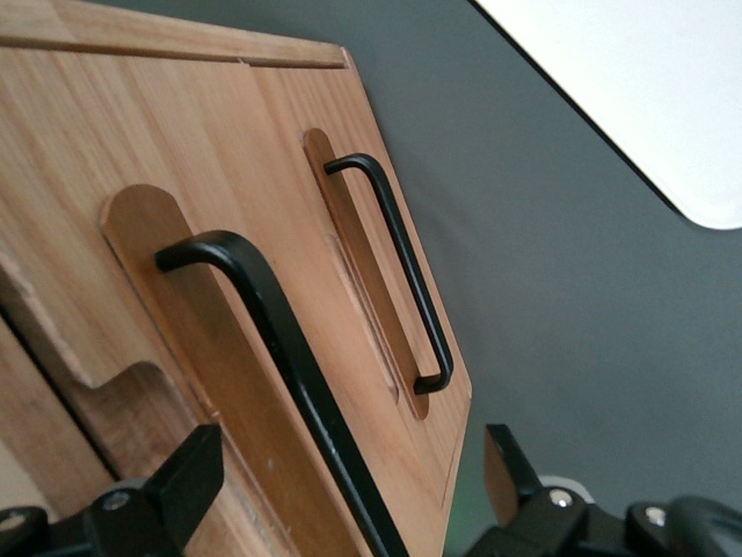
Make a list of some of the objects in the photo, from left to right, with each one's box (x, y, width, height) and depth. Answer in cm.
wooden cabinet: [0, 0, 471, 557], 13.5 cm
white panel: [480, 0, 262, 229], 30.2 cm

